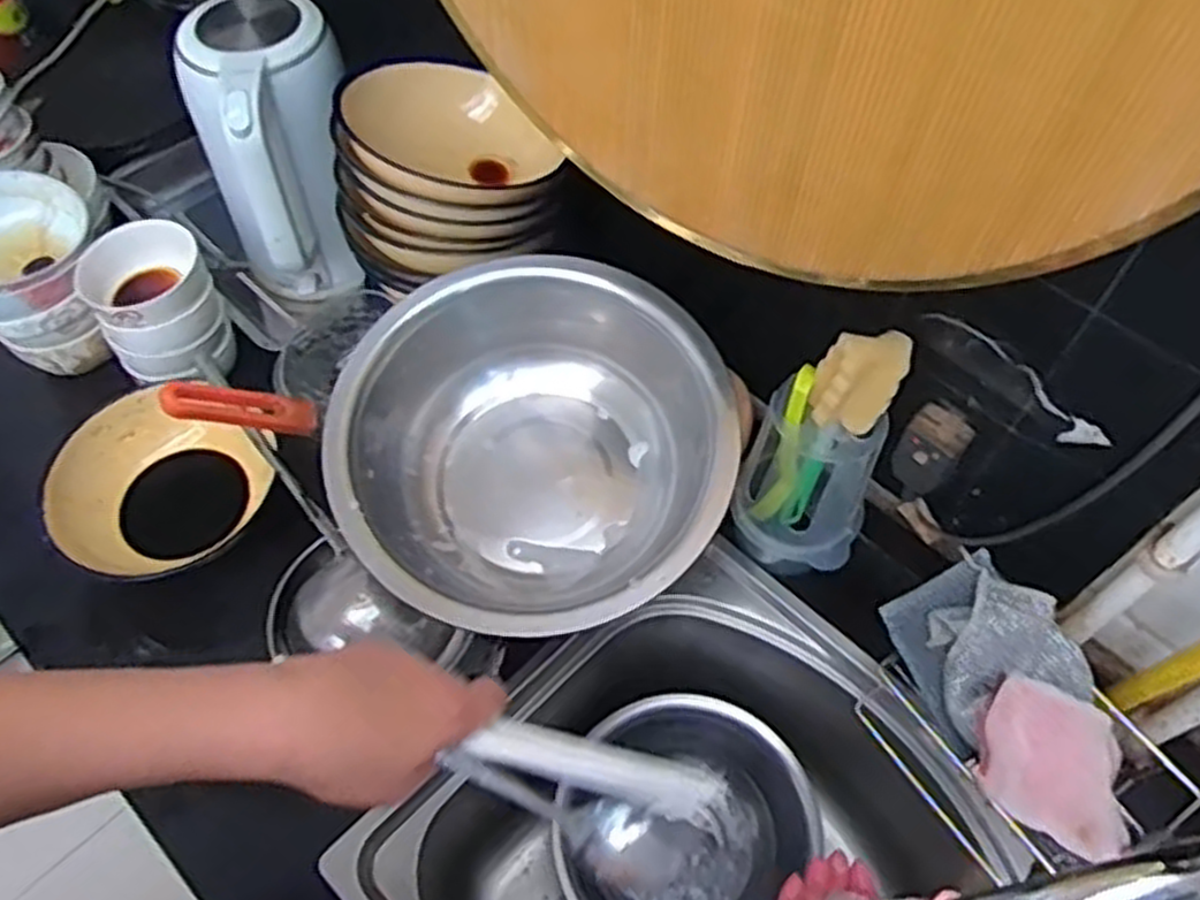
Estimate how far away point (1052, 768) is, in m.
0.547
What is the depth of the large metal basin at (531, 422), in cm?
66.7
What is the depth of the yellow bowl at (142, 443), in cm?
79.7
